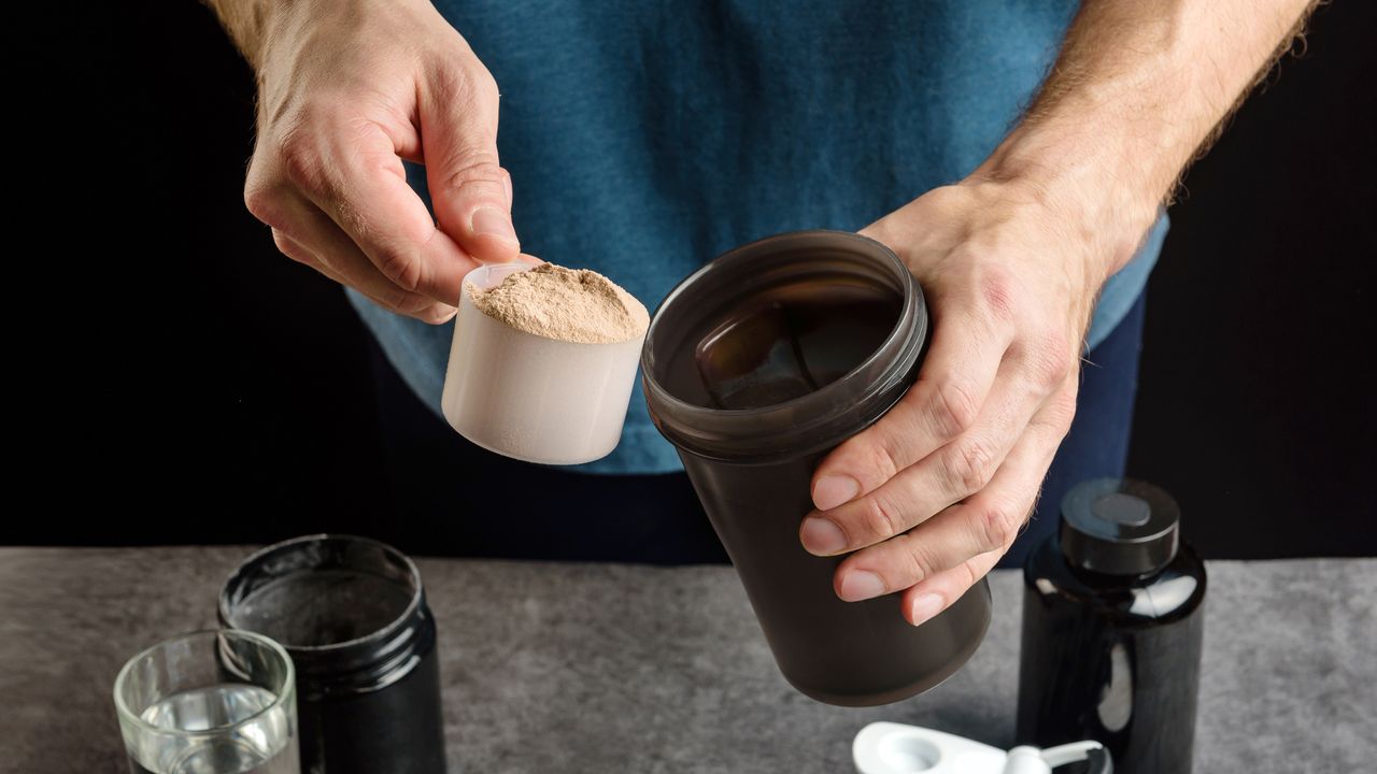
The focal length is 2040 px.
Query: width check, the shaker cup rim at column 820, row 397 vs 16 centimeters: is it wider
(Y/N)
Result: N
Query: Quick one: depth of the shaker cup rim at column 820, row 397 (centimeters)? A rough figure will do.
Result: About 67 centimeters
